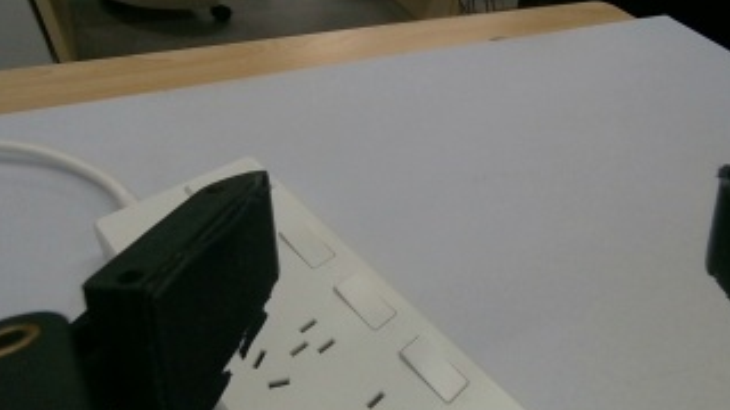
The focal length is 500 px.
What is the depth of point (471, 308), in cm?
26.3
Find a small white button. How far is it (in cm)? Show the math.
Location: (420, 354)
Edge pixels: (410, 343), (460, 393)
Size in pixels = sqrt((460 - 410)**2 + (393 - 343)**2) = 71 px
True size ~ 2.9 cm
Depth = focal length * true size / size in pixels = 500 * 2.9 / 71 = 20.4 cm
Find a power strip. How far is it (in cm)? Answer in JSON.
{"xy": [350, 370], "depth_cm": 20.2}
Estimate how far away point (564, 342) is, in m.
0.256
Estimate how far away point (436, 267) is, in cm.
28.0
